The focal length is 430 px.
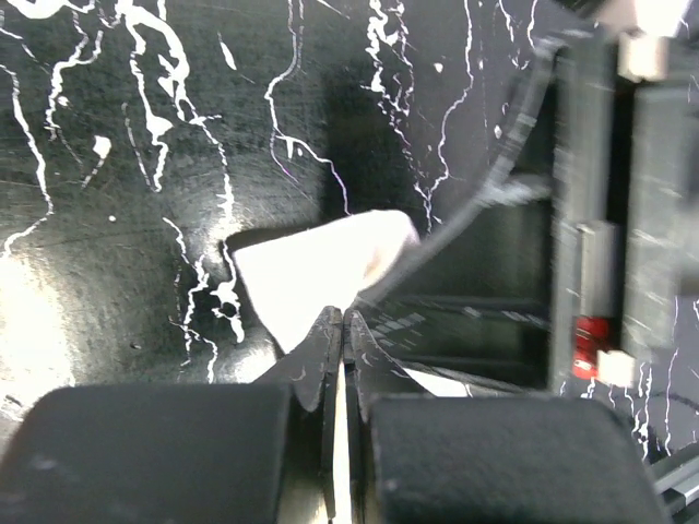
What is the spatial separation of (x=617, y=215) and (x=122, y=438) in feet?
0.399

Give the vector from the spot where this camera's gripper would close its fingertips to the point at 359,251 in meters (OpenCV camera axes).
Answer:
(0.006, -0.026, 0.038)

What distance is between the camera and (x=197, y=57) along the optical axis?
0.163 m

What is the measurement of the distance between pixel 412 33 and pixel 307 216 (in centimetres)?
10.2

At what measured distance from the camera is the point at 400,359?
0.150 m

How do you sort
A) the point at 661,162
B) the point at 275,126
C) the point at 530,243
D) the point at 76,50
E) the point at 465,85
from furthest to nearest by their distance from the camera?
the point at 465,85 → the point at 275,126 → the point at 76,50 → the point at 530,243 → the point at 661,162

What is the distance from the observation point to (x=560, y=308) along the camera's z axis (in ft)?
0.382

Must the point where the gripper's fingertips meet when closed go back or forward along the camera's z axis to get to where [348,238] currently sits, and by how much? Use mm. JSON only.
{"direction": "forward", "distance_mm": 39}

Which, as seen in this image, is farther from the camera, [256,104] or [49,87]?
[256,104]

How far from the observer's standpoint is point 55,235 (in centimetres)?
14.9

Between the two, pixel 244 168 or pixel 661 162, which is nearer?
pixel 661 162

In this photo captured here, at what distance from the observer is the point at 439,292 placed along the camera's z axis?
0.140 meters

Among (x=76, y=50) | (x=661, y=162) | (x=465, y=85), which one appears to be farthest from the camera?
(x=465, y=85)

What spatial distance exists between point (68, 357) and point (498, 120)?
22.8cm

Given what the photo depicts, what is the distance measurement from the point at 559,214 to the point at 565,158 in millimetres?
14

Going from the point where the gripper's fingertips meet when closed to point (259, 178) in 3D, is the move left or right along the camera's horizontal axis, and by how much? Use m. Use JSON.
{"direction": "left", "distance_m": 0.036}

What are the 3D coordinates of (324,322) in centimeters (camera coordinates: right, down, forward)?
(-0.8, 1.7, 12.8)

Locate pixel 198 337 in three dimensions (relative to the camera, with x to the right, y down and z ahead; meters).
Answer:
(-0.063, 0.029, 0.174)

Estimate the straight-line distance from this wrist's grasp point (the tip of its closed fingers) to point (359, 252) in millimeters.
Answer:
46

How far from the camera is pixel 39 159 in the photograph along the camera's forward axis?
146mm

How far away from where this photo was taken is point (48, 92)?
5.70 inches

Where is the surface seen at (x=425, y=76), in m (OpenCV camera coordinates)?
(0.036, -0.092, 0.207)

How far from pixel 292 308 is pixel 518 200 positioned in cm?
10.4

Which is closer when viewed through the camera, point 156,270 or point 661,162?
point 661,162

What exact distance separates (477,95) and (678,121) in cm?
13.5

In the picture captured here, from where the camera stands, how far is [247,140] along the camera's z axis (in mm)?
174

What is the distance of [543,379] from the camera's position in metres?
0.126
